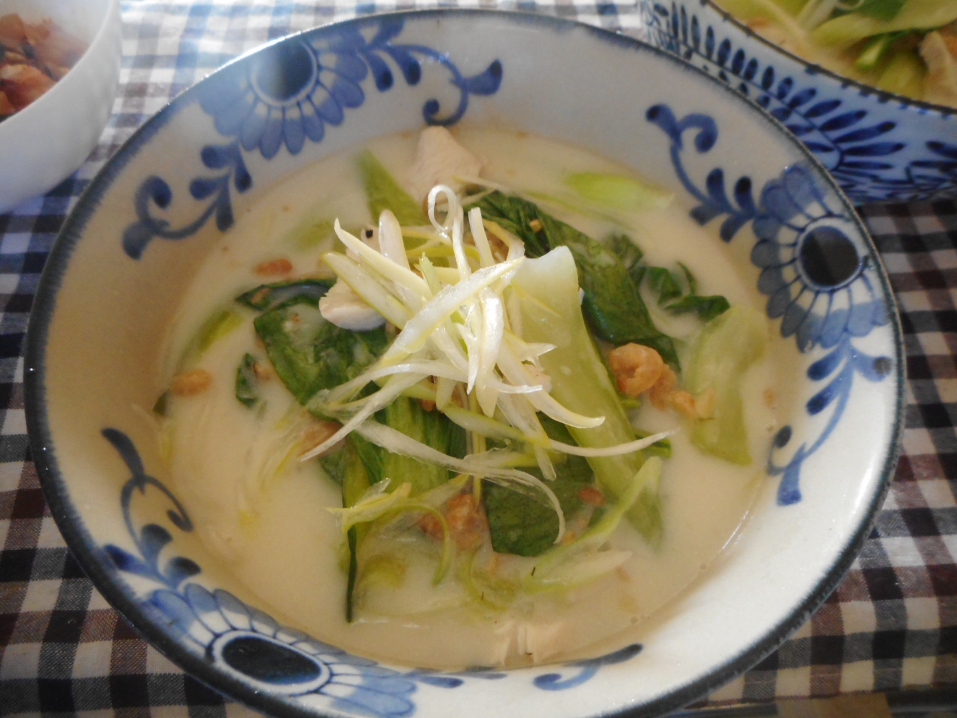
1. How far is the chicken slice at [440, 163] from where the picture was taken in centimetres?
20
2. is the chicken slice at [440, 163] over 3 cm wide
no
